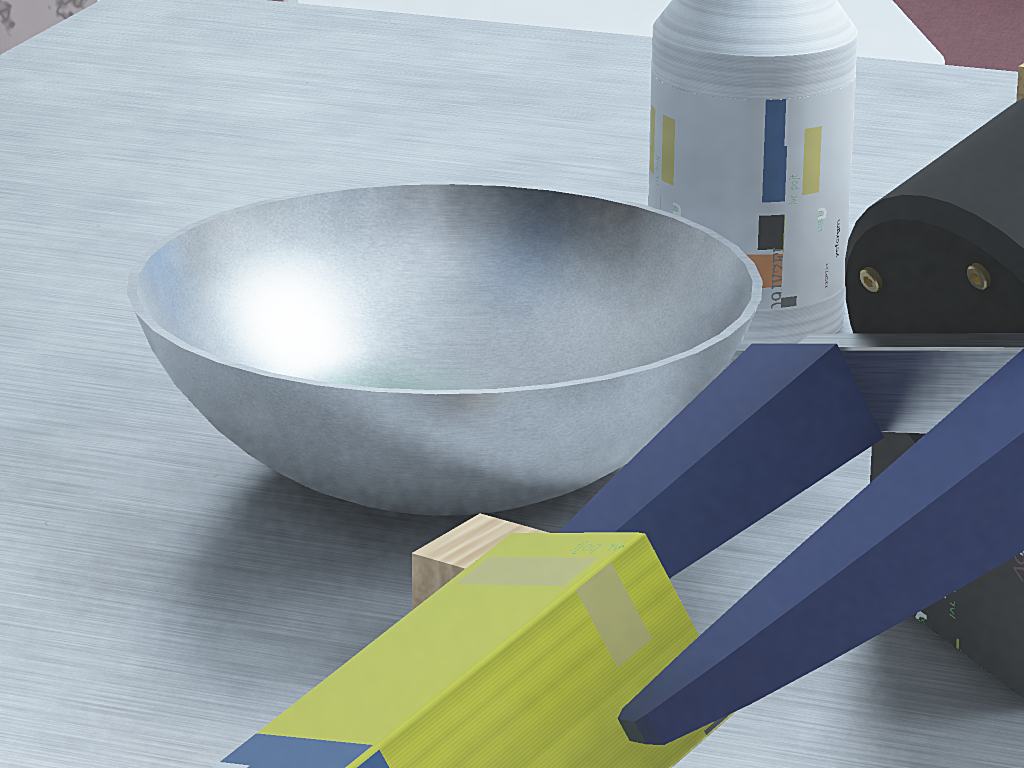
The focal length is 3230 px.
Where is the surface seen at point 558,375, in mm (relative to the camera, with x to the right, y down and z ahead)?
(15, -3, 1034)

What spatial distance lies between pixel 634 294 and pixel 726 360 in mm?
96

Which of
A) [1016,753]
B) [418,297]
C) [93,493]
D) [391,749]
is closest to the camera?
[391,749]

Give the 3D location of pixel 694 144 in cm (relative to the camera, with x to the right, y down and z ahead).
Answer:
(6.0, -7.9, 106.6)

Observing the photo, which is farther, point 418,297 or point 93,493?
point 418,297

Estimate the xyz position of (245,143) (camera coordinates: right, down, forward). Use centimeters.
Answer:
(-10.7, -9.7, 130.1)

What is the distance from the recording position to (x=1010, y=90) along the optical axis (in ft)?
4.53

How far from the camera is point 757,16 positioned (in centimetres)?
105.2

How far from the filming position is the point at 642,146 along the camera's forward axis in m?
1.30

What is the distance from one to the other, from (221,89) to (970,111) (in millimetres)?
316

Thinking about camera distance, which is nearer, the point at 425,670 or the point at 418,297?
the point at 425,670

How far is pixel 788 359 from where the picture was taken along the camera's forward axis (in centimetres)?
64.2

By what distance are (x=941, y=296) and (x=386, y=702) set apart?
13.7 centimetres

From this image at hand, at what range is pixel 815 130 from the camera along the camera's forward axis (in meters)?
1.06

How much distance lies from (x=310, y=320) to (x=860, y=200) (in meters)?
0.28

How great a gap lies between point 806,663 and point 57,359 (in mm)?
572

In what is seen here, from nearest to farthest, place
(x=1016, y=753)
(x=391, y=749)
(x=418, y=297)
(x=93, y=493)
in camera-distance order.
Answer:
(x=391, y=749), (x=1016, y=753), (x=93, y=493), (x=418, y=297)

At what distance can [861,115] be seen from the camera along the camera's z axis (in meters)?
1.34

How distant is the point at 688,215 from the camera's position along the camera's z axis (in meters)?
1.08

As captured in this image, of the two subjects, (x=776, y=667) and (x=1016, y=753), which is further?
(x=1016, y=753)

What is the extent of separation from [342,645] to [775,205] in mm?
268

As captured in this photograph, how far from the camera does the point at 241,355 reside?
101.4 centimetres

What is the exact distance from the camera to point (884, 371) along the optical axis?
2.058 feet
